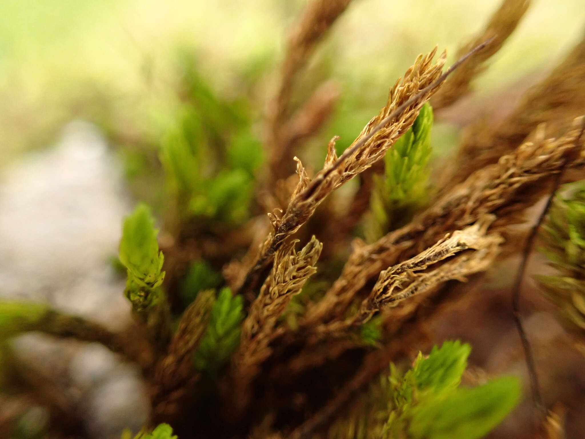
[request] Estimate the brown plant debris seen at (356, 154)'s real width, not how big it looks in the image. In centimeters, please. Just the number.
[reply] 0.2
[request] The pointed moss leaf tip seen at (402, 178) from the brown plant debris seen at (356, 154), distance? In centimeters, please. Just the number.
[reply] 0.5
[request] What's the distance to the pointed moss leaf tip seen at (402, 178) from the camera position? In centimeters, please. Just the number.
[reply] 2.2
